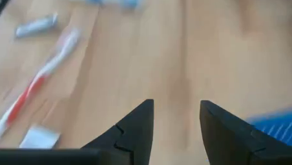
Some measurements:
Operator: Would you say the pink-and-white toothbrush seen at [18, 104] is behind the point at [190, 105], depth-wise, from the camera's view?
Robot: yes
Operator: Estimate the real-world distance between the point at [265, 153] and the pink-and-white toothbrush seen at [18, 104]. Give it in centimeters.
Robot: 27.9
Operator: Say how far the point at [131, 25] is from the point at [141, 88]. Give it in centimeters.
Robot: 10.6
Operator: From the camera, how far is the point at [131, 25]? Give it in centimeters.
Robot: 29.9
Operator: Let me know how far beyond the point at [265, 153] the point at [134, 45] sits along the viewing direction. Give it in centimeters.
Robot: 22.3
Operator: Range to the point at [269, 67]? Give it in centimeters.
Robot: 21.9
Operator: Please report the distance between the lens and the point at [12, 110]. Give it in centimeters.
Robot: 25.9
